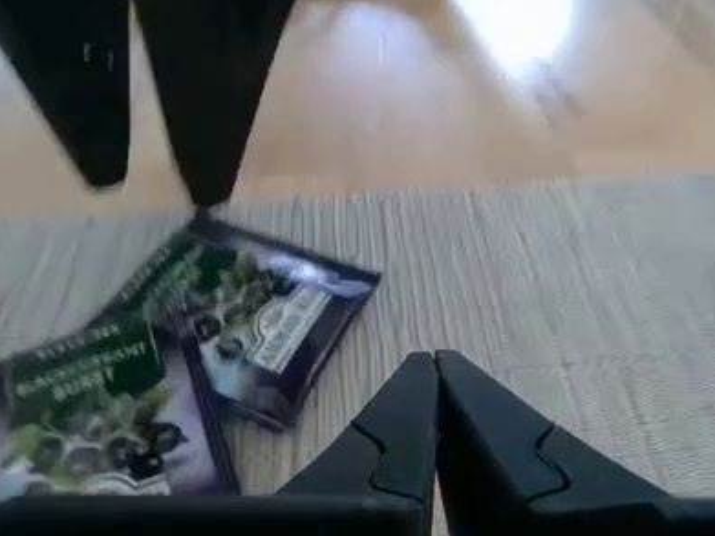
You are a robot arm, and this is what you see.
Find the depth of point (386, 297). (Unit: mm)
roughly 199 mm
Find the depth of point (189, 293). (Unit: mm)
roughly 194 mm
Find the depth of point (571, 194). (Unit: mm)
roughly 232 mm
